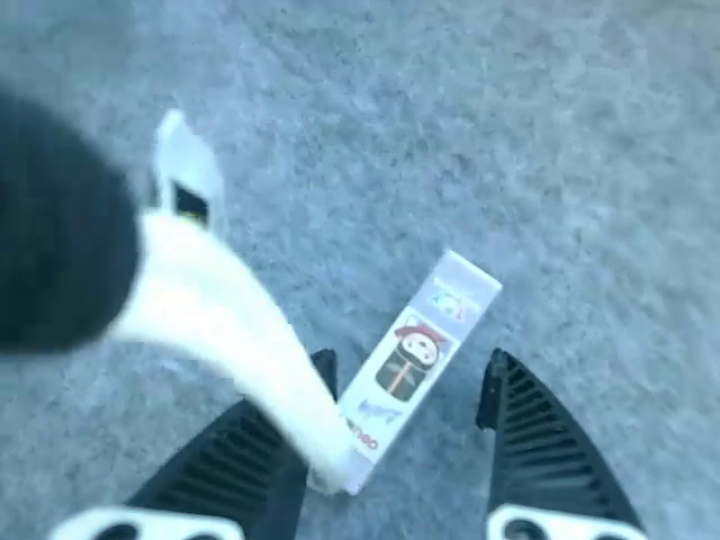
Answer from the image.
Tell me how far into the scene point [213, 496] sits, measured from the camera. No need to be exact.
Approximately 8 centimeters.
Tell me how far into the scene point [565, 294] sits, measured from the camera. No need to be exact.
Approximately 14 centimeters.
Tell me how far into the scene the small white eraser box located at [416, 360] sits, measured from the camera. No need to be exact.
Approximately 13 centimeters.
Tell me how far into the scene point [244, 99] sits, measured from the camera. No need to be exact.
Approximately 17 centimeters.
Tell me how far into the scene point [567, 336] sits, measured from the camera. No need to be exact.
Approximately 14 centimeters.
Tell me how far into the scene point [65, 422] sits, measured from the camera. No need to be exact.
Approximately 16 centimeters.
